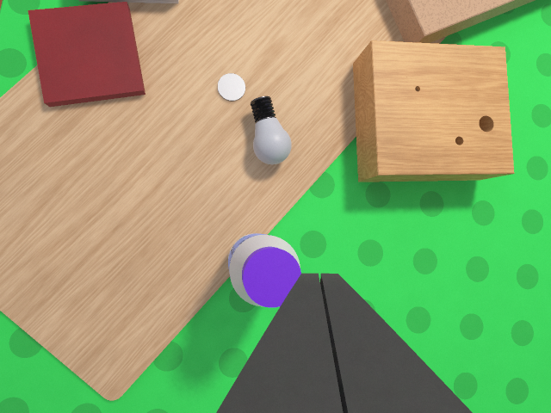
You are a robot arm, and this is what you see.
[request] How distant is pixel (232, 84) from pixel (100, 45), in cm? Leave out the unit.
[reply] 10
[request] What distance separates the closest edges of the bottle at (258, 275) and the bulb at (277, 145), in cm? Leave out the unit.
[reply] 5
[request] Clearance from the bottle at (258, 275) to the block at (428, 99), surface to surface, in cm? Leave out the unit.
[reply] 8
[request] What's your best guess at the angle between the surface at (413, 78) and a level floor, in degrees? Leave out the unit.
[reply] 0
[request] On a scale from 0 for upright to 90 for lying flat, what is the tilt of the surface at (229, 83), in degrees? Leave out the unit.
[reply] 90
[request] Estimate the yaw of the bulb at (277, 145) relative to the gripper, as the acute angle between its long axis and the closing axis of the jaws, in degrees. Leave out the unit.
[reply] 75
